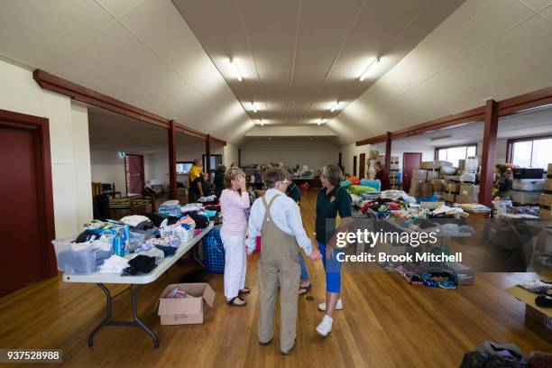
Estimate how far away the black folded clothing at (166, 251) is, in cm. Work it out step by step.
Edges: (154, 246), (177, 249)
Actual span ≈ 20.2 cm
Span in the image = √((177 − 154)² + (249 − 246)²) = 23 px
Focal length ≈ 250 px
Distance = focal length × actual span ÷ span in the image = 250 × 20.2 ÷ 23 = 219.6 cm
